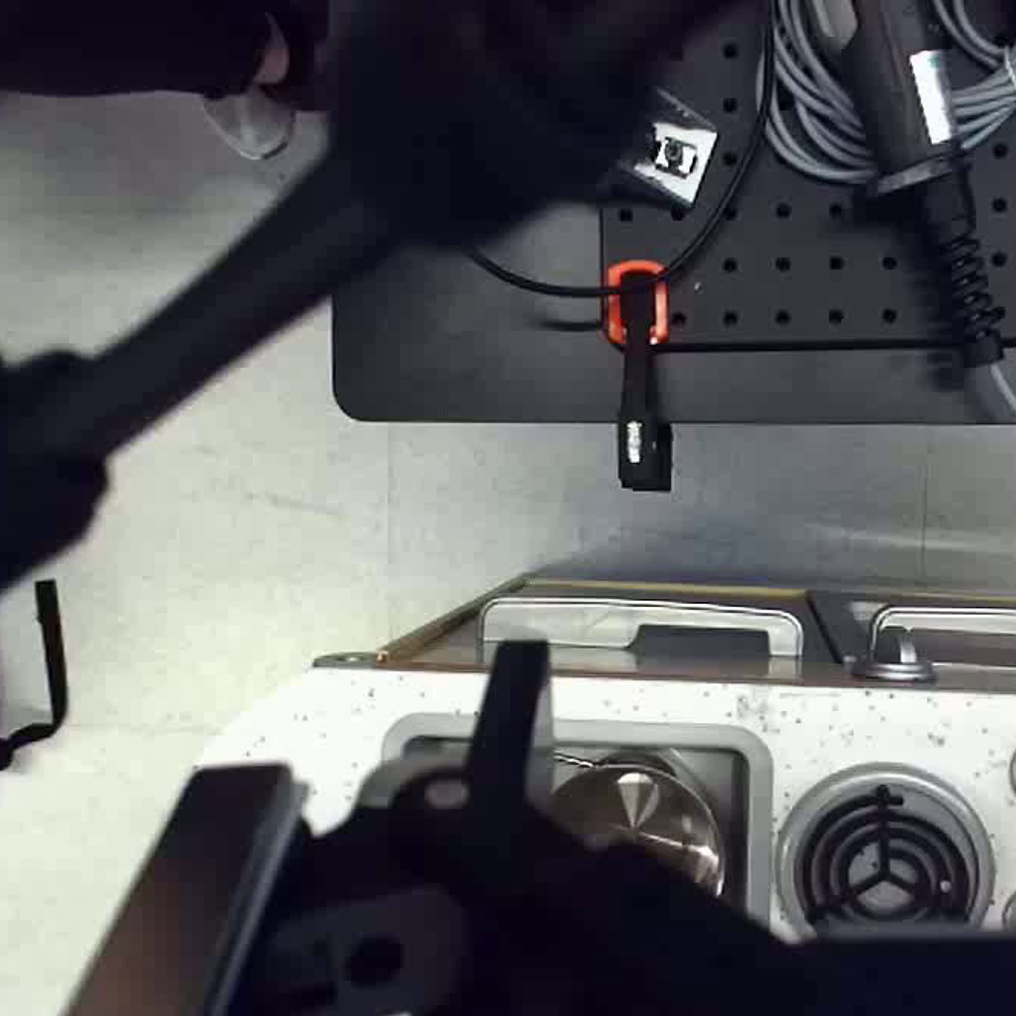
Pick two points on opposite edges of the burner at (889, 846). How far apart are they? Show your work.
Physical span ~ 13.2 cm
Edges: (780, 852), (987, 841)
Span in pixels = sqrt((987 - 780)**2 + (852 - 841)**2) = 207 px
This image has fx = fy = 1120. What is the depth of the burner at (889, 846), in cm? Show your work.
Distance = focal length * physical span / span in pixels = 1120 * 13.2 / 207 = 71.4 cm
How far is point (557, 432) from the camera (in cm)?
133.9
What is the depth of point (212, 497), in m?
1.376
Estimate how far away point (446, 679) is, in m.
0.736
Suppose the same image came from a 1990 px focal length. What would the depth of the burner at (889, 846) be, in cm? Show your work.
Distance = focal length * physical span / span in pixels = 1990 * 13.2 / 207 = 126.9 cm
